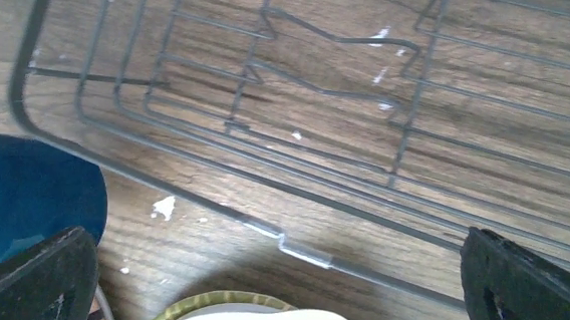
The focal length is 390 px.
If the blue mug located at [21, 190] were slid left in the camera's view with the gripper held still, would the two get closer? no
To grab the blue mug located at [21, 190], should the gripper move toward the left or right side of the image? left
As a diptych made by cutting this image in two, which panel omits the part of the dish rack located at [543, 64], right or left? left
